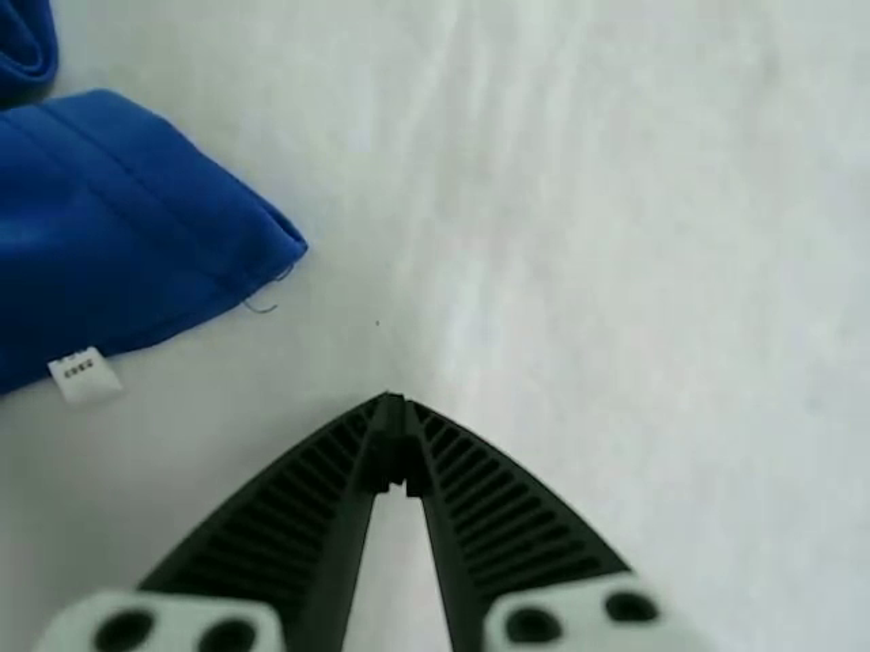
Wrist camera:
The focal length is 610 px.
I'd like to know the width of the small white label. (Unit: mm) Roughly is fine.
13 millimeters
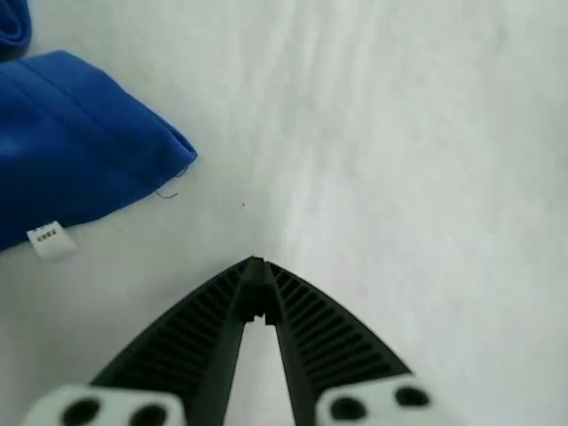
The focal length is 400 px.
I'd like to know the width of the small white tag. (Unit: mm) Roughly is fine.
13 millimeters
